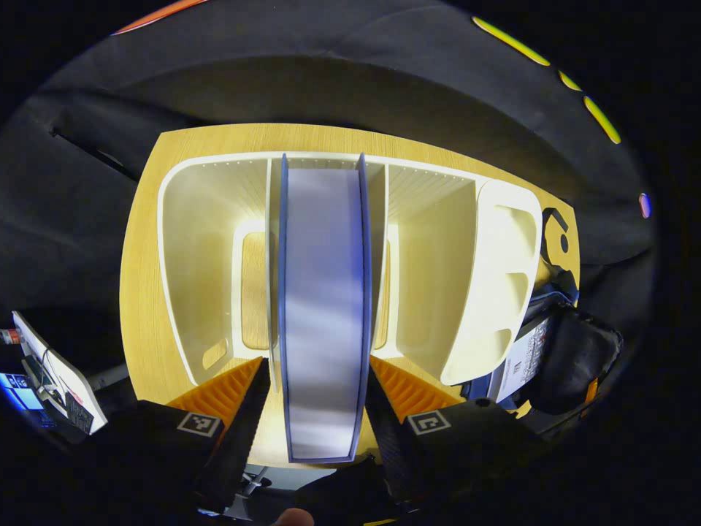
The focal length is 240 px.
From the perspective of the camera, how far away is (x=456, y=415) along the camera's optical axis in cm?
6.6

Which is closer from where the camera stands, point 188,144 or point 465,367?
point 465,367

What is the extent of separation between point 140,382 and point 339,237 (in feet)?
1.526

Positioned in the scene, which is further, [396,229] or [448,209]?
[396,229]

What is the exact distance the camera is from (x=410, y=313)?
0.306 meters

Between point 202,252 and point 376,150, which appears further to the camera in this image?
point 376,150

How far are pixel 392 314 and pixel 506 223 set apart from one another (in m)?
0.221

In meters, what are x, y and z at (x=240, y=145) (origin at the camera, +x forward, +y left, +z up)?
(0.308, 0.175, 0.228)

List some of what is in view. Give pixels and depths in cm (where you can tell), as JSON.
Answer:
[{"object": "schoolbag", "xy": [570, 357]}, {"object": "bookshelf", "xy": [201, 241], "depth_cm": 19.9}]

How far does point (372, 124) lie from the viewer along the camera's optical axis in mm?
331

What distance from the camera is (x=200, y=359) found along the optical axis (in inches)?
6.89

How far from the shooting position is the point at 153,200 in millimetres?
266

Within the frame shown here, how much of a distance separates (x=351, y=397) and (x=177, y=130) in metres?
0.529

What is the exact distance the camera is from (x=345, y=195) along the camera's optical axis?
12.1cm

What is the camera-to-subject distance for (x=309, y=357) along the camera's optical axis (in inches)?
4.55

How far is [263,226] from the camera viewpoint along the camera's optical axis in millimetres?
302

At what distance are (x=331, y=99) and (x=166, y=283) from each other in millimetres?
341

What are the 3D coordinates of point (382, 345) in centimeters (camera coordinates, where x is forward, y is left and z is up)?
(33.2, -5.3, -14.2)
